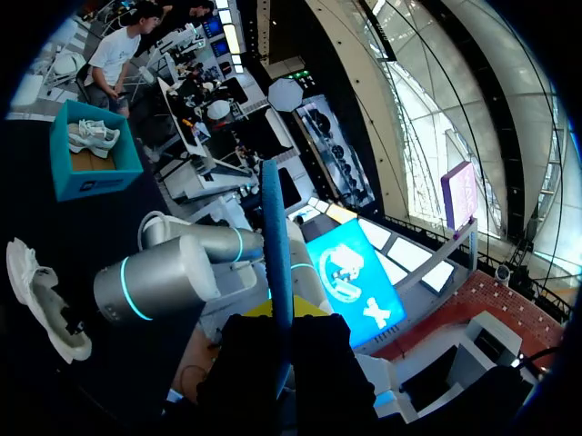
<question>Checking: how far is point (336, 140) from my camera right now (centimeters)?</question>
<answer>Close to 629.3 centimeters.</answer>
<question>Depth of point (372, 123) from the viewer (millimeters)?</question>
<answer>About 5004 millimeters from the camera.</answer>
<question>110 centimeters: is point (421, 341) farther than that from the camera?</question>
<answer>Yes</answer>
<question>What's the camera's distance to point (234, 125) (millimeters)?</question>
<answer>About 5679 millimeters.</answer>
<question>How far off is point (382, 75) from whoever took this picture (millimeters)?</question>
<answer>Around 4061 millimeters.</answer>
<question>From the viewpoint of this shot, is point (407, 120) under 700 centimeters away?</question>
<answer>Yes</answer>
